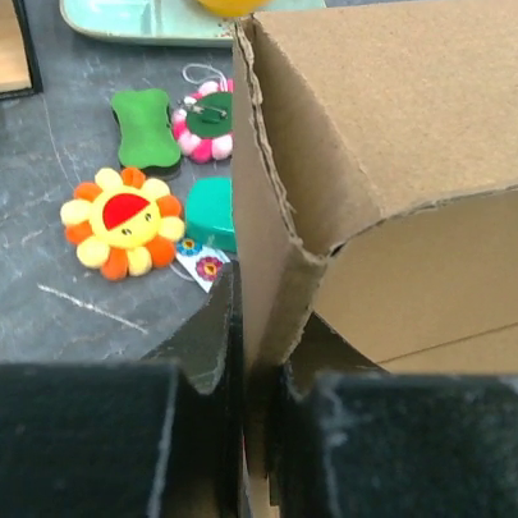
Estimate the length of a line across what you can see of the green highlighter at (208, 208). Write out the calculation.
True size ≈ 4.3 cm
Endpoints: (206, 178), (211, 246)
Apparent size = √((211 − 206)² + (246 − 178)²) = 68 px
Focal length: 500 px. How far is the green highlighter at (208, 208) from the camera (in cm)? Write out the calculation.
Distance from the camera = focal length × true size ÷ apparent size = 500 × 4.3 ÷ 68 = 31.6 cm
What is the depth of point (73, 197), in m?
0.288
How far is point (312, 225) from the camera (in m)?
0.072
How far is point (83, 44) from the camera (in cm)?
40.2
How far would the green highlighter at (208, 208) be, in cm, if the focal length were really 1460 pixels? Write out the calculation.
Distance from the camera = focal length × true size ÷ apparent size = 1460 × 4.3 ÷ 68 = 92.3 cm
